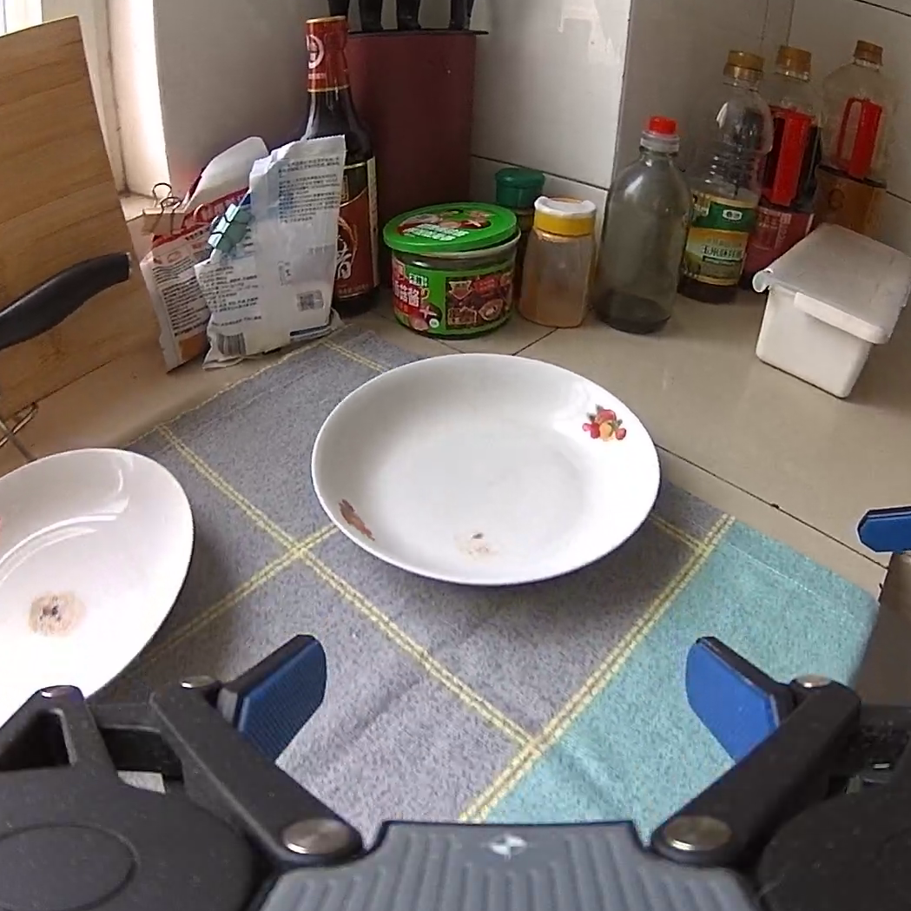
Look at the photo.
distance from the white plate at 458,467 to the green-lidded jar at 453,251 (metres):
0.17
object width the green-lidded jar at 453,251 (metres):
0.09
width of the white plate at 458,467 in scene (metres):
0.18
